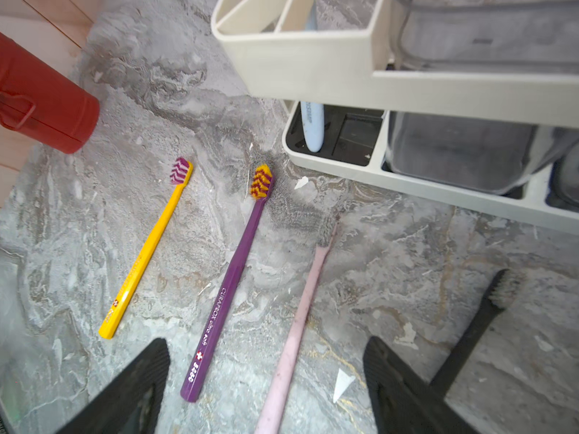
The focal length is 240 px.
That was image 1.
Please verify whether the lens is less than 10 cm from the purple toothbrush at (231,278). No.
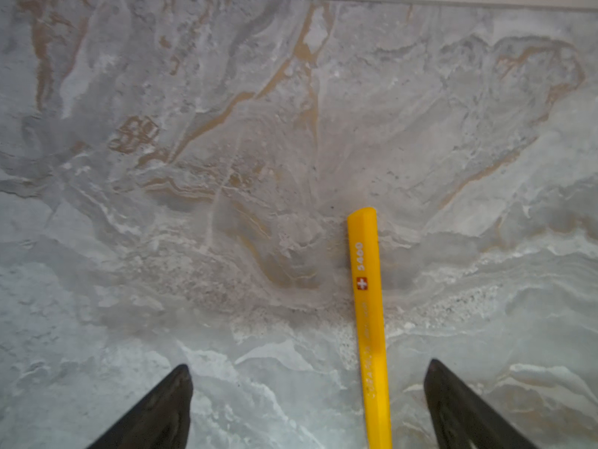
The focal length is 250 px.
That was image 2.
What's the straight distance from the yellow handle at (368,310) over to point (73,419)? 14.4 cm.
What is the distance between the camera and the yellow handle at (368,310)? 11.5 cm.
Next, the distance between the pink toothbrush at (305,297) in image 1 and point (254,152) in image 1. 12.7 cm.
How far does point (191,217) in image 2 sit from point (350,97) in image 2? 10.0 cm.
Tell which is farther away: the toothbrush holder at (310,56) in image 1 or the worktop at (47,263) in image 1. The worktop.
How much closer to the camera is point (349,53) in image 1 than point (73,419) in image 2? 3.3 cm.
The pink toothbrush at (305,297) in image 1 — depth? 17.2 cm.
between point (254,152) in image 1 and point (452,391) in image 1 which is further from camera Point (254,152) in image 1.
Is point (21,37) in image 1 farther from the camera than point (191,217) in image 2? Yes.
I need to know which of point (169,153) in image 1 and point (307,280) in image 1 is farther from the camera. Point (169,153) in image 1.
